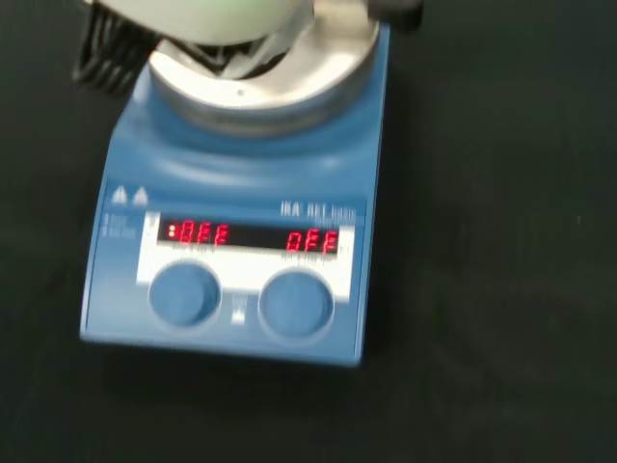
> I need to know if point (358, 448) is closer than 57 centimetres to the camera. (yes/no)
yes
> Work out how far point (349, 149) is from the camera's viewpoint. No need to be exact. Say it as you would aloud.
thirty-five centimetres
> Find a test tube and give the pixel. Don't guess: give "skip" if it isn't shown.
skip
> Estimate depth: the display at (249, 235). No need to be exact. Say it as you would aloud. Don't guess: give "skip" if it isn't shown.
thirty-four centimetres
